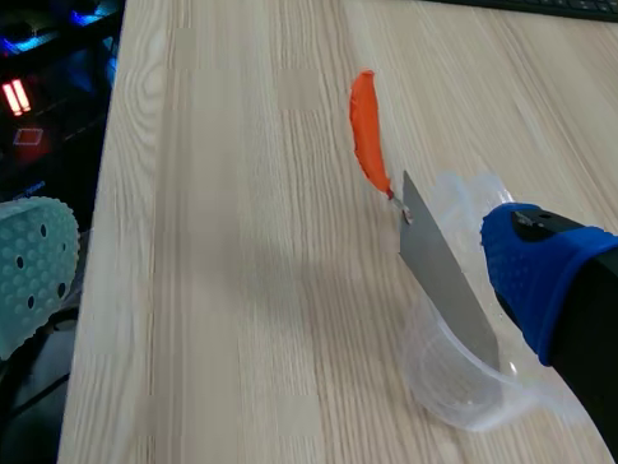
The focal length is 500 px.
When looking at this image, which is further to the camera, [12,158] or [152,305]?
[12,158]

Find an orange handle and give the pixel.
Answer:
(366, 144)

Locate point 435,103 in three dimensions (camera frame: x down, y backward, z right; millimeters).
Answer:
(-109, -415, 107)

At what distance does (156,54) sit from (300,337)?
10.34 inches

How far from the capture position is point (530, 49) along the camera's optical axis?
0.488 meters

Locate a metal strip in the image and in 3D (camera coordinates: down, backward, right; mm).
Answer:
[445,273], at (19, -224, 61)

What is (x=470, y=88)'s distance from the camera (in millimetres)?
436

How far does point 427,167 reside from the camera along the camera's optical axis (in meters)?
0.370

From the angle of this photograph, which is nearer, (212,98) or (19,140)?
(212,98)

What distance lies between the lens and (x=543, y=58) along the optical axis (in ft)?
1.589

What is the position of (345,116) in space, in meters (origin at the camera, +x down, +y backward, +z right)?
(-0.091, -0.390, 0.029)

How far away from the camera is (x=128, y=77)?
1.244ft

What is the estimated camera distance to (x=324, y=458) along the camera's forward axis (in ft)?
0.804

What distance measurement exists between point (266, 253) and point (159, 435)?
0.116 metres

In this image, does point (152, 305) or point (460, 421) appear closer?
point (460, 421)

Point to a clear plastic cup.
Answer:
[452,380]

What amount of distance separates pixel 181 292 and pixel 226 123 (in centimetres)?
14.1

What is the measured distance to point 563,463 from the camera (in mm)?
258

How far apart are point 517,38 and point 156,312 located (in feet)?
1.455

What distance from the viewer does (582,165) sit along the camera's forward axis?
0.399 meters
